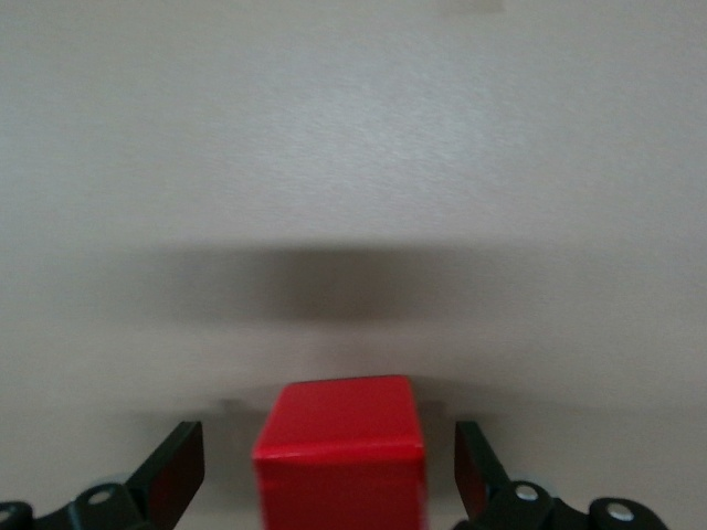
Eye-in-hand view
1. In this photo, does the red block near (340,453) lie less than 30 centimeters from the point the shot was taken from?
[A] Yes [B] No
[A]
2. In this photo, does the surface at (420,110) lie less than 20 centimeters from the point the shot was taken from?
[A] No [B] Yes
[B]
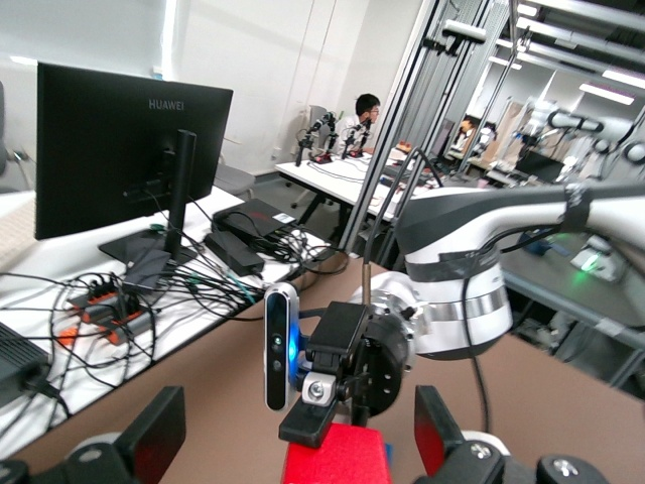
3. In this photo, does the block near (336,456) lie less than 10 centimeters from the point the shot was taken from?
[A] Yes [B] No
[B]
4. In this photo, does the surface at (191,214) lie less than 70 centimeters from the point the shot was taken from?
[A] Yes [B] No
[B]
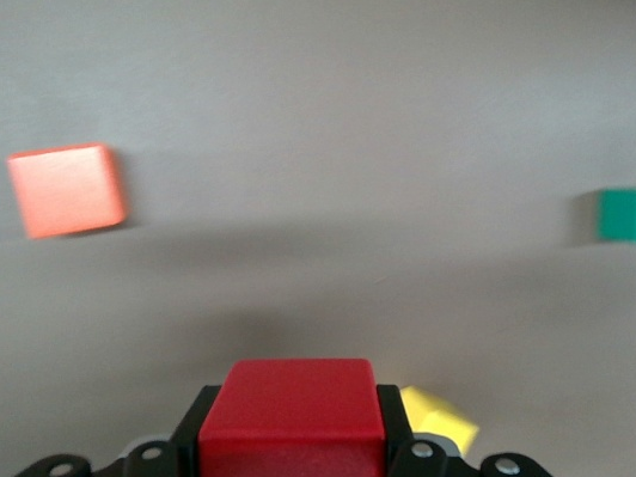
5. In this photo, does the orange cube near (66,190) lie less than 21 centimeters from the point the shot was taken from?
[A] Yes [B] No
[B]
6. In this photo, does the surface at (506,4) lie less than 93 centimeters from the point the shot was taken from?
[A] No [B] Yes
[B]
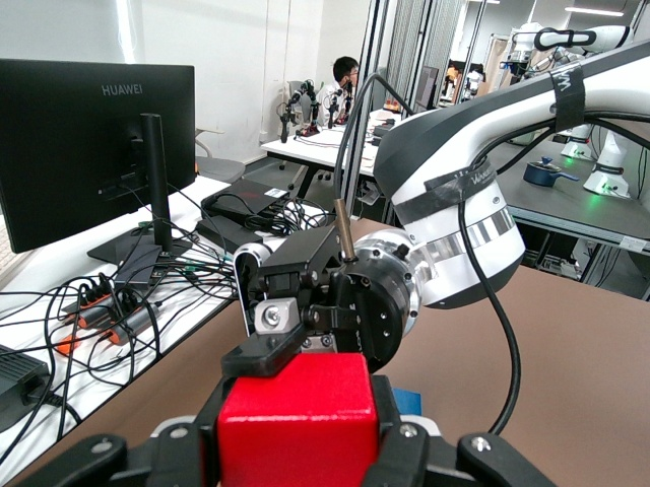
7. In this photo, does the red block near (298,421) lie less than 5 centimeters from the point the shot was taken from?
[A] Yes [B] No
[B]
8. In this photo, does the surface at (338,291) lie less than 40 centimeters from the point the shot was taken from?
[A] No [B] Yes
[B]
